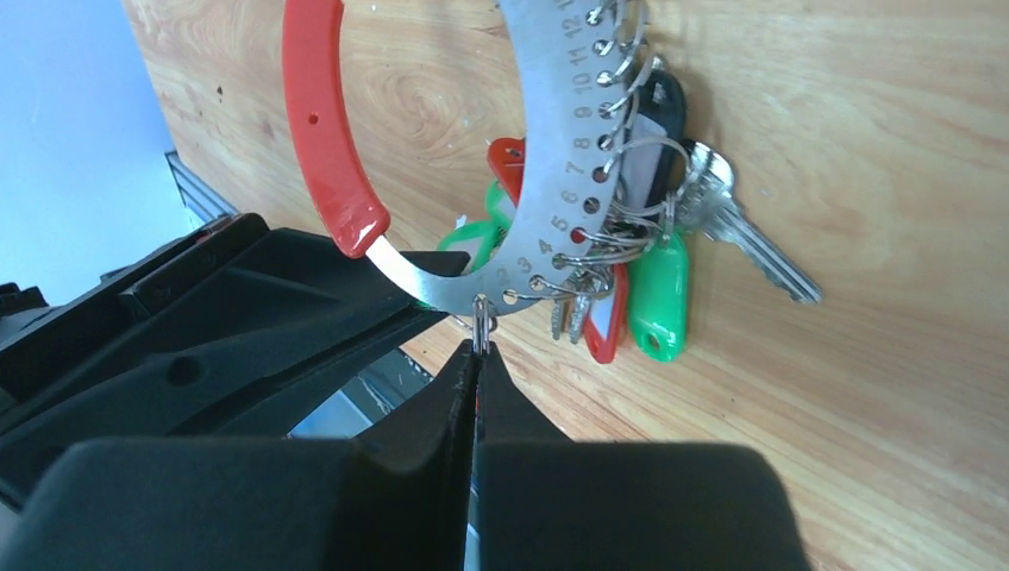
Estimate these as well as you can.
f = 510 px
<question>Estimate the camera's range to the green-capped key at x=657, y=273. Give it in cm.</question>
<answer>15.2 centimeters</answer>
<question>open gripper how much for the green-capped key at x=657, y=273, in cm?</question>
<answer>1.9 centimeters</answer>
